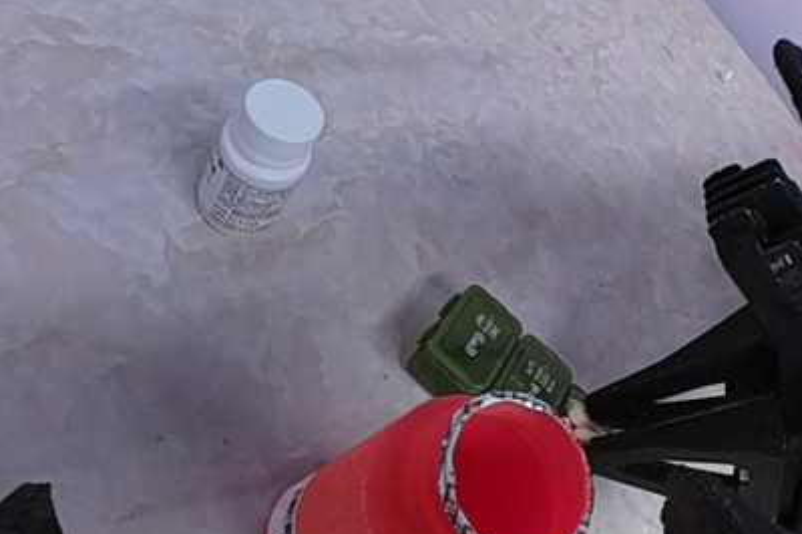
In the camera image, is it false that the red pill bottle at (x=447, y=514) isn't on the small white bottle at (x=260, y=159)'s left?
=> no
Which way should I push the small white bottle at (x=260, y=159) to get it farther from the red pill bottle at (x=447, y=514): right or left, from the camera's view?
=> left
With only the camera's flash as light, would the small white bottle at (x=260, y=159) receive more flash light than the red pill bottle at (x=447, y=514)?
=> no
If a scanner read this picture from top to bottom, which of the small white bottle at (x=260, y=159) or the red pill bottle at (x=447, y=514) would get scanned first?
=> the small white bottle
